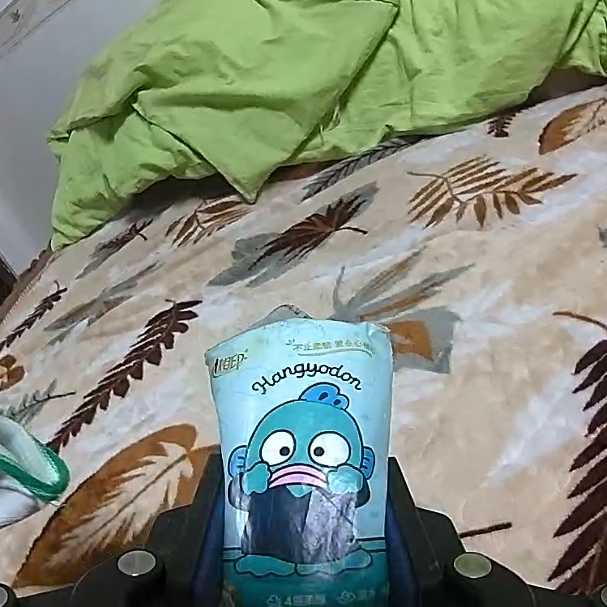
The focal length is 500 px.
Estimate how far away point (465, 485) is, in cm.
20.8
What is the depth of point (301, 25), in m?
0.57
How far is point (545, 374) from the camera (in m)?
0.23
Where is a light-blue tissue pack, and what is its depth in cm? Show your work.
Pixel: (300, 391)
Endpoints: (225, 480), (386, 480)
Span in the image = 386 - 225 = 161 px
True span ~ 3.4 cm
Distance = focal length * true span / span in the image = 500 * 3.4 / 161 = 10.6 cm
